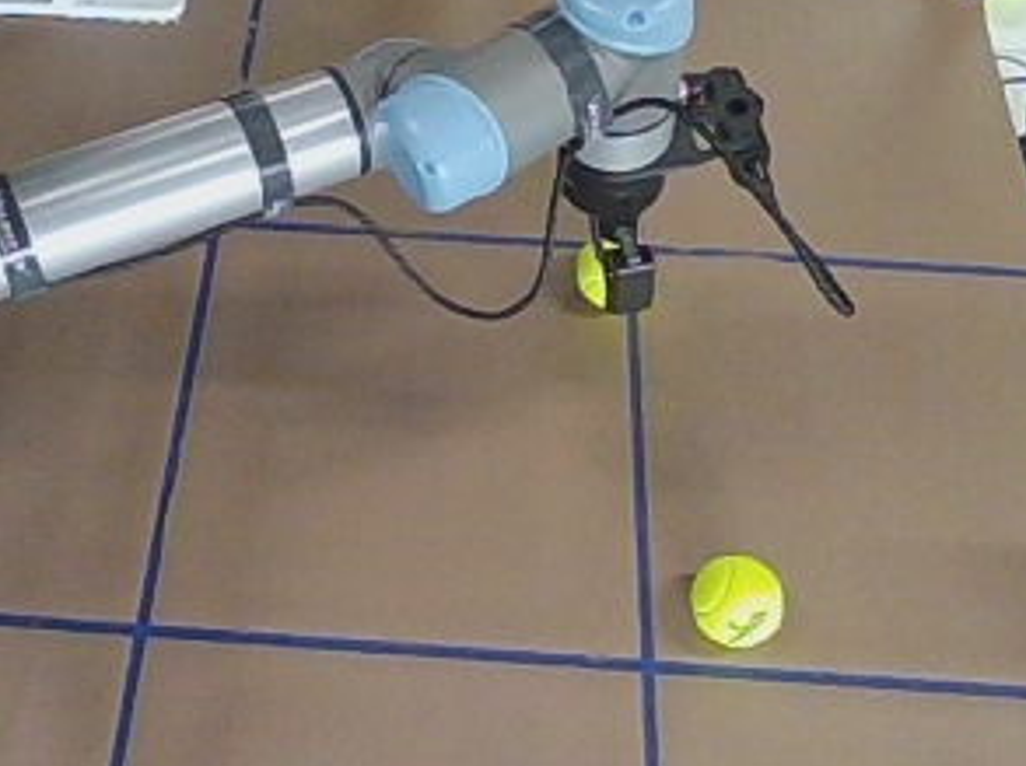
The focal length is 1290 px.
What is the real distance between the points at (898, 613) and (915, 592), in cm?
2.4
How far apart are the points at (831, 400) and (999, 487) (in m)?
0.151
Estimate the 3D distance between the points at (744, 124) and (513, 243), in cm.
41.6
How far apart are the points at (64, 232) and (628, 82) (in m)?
0.343
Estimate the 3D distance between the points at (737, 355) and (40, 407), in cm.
62.4
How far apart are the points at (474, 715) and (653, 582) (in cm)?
18.2
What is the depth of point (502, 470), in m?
1.099
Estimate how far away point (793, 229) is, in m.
1.258
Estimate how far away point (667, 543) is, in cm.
106.3
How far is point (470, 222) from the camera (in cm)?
126.3
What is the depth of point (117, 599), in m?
1.035
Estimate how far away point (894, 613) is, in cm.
103.0
